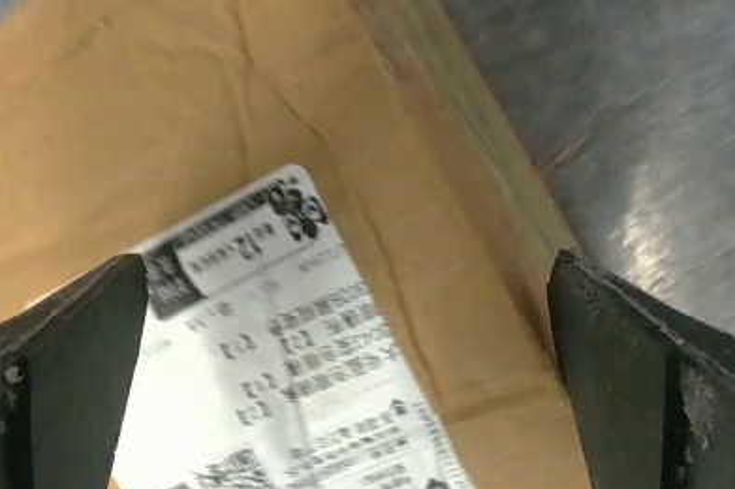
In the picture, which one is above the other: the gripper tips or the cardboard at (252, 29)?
The cardboard at (252, 29)
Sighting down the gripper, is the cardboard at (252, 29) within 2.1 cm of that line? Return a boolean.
False
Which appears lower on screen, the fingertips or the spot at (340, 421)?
The spot at (340, 421)
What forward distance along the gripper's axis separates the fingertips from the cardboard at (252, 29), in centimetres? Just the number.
3.2
